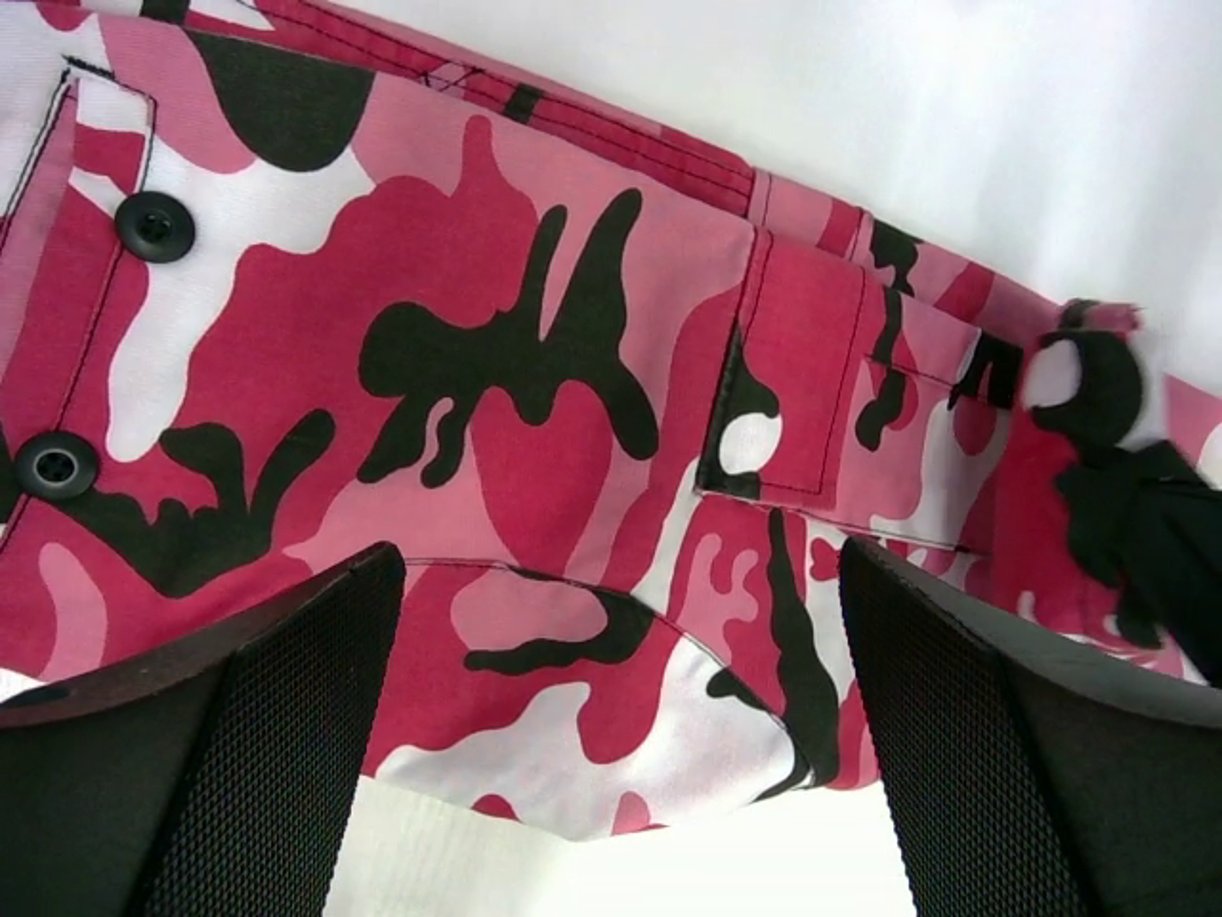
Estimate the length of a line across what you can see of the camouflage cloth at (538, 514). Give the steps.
True size ≈ 25.5 cm
Opposite edges: (453, 800), (656, 125)
Apparent size = √((656 − 453)² + (800 − 125)²) = 705 px
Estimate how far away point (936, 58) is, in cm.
33.1
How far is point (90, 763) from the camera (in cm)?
6.3
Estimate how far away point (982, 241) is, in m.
0.357
